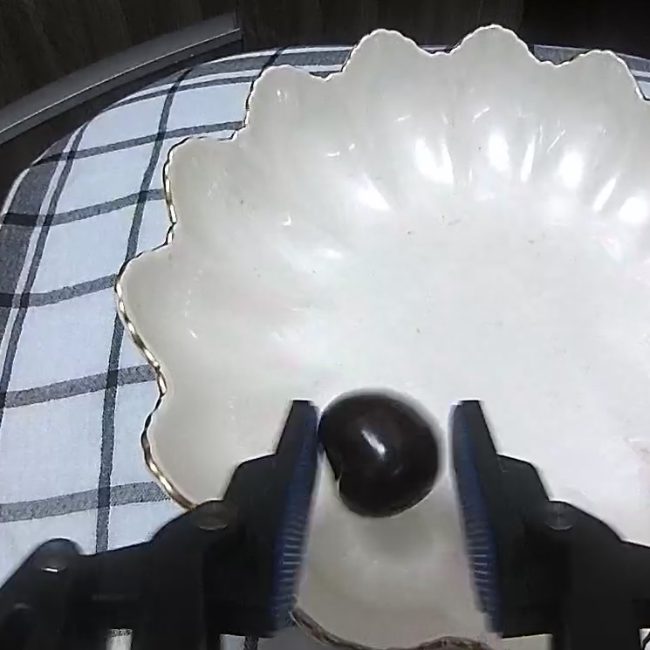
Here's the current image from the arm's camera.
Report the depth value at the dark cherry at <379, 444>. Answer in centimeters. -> approx. 10.6 cm
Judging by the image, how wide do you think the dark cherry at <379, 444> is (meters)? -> approx. 0.023 m
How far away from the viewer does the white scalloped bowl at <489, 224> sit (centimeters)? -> approx. 26.1 cm
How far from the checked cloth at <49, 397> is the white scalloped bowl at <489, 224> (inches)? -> approx. 8.8 in
